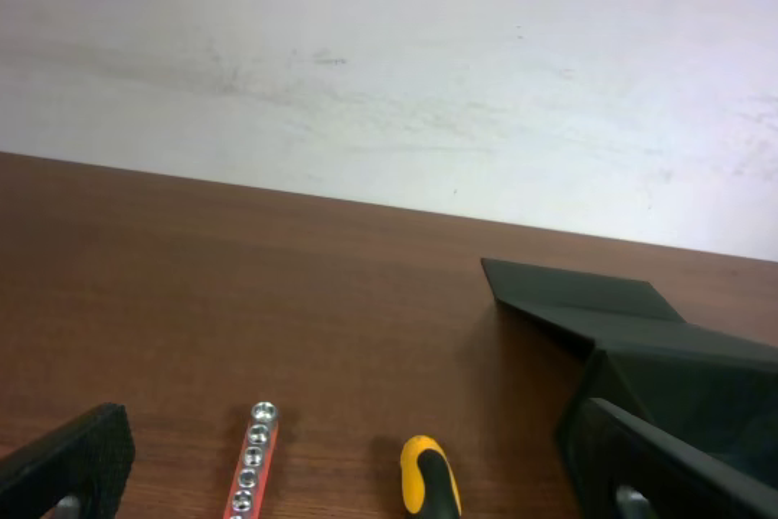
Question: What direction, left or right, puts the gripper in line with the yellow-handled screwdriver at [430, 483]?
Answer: Pretty sure it's right.

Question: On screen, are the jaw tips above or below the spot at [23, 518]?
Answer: In the picture, the jaw tips are above the spot at [23, 518].

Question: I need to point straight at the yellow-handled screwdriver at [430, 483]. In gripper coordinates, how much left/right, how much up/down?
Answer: Shift 3.9 centimetres to the right and 13.9 centimetres down.

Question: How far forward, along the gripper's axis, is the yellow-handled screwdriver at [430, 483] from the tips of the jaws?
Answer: 9.6 centimetres in the pointing direction.

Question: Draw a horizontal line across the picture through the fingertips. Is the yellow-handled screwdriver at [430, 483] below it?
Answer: Yes.

